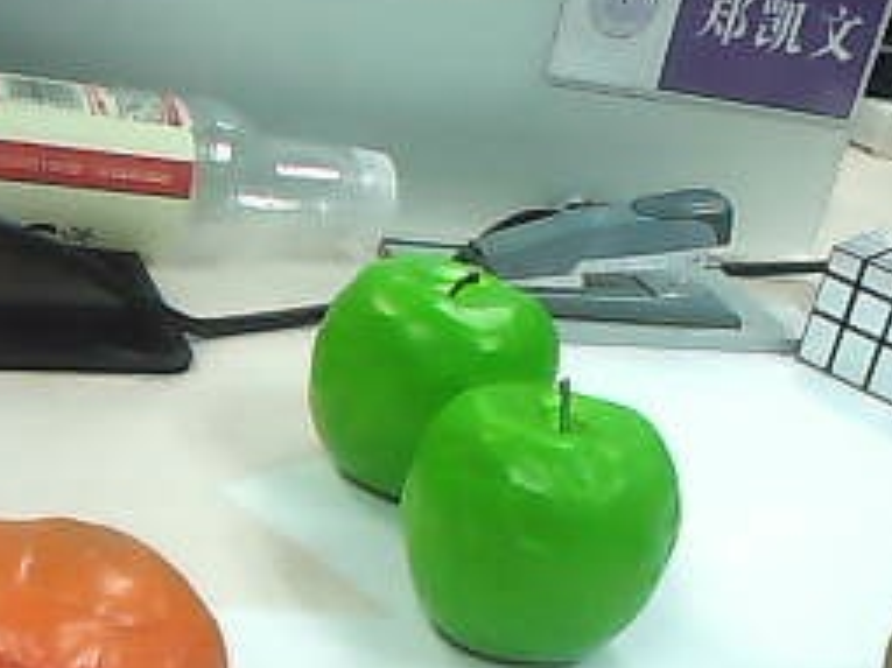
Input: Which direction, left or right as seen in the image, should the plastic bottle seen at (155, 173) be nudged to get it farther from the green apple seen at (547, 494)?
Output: Left
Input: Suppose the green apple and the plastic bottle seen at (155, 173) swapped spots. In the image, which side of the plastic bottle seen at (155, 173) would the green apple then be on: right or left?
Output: Left
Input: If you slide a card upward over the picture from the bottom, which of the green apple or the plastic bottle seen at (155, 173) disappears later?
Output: The plastic bottle
